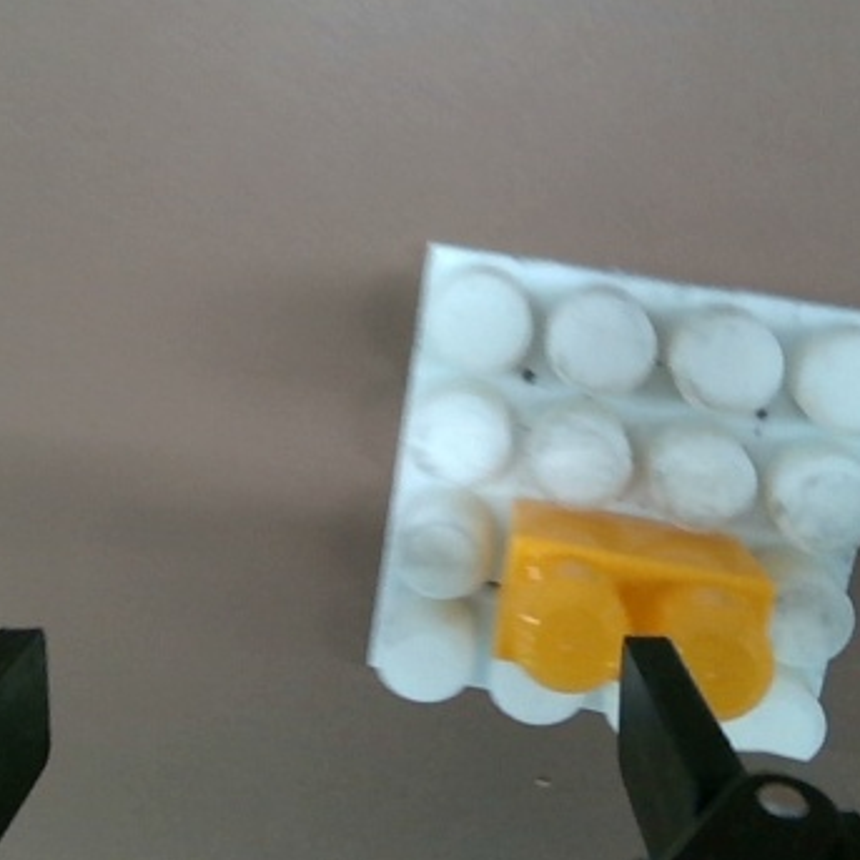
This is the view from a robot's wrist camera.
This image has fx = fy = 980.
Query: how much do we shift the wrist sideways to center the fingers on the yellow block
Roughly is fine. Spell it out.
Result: Right seven centimetres.
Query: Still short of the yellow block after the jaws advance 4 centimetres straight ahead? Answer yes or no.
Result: Yes.
